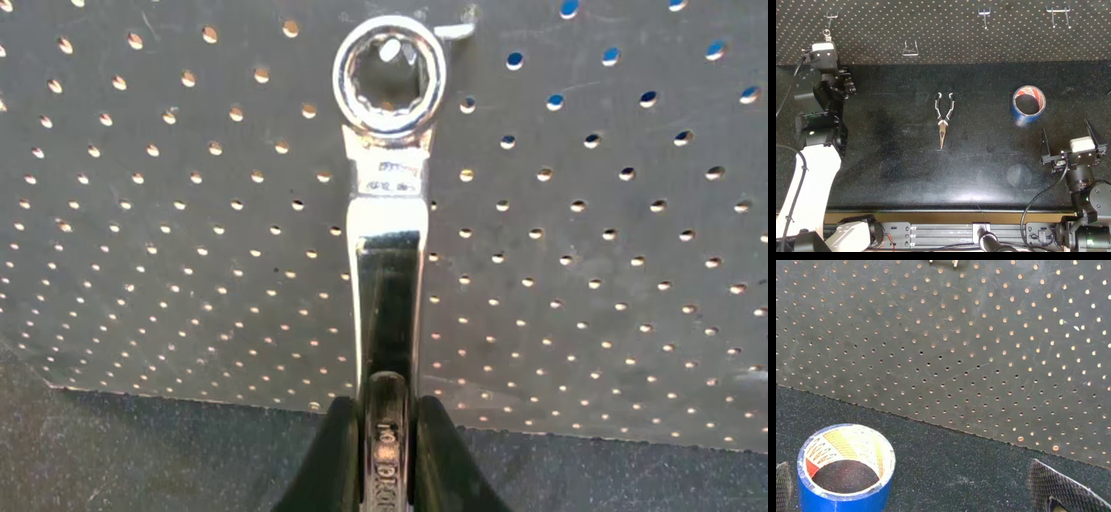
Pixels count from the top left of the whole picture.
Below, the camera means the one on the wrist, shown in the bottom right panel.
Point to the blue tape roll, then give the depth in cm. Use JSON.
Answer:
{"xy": [847, 470], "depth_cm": 27.1}

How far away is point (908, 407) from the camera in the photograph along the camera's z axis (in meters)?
0.371

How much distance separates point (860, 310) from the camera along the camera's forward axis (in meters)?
0.317

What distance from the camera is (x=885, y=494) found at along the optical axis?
22.5 centimetres

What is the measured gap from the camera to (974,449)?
358 mm

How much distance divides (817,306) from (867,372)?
107mm

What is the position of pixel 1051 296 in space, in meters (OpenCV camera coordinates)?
(0.119, -0.100, 0.304)

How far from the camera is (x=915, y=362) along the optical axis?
1.125ft

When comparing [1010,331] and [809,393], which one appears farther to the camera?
[809,393]

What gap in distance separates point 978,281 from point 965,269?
0.82 inches

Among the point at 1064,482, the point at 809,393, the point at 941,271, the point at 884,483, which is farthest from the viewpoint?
the point at 809,393

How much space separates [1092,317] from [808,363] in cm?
36.7

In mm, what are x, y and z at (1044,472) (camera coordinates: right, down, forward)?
(34, 30, 93)

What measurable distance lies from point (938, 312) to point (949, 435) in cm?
17.0

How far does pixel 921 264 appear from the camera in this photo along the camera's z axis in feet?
0.964

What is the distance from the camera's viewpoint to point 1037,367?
33.8 cm

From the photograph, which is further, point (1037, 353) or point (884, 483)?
point (1037, 353)

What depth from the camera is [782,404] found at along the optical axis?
33.0cm
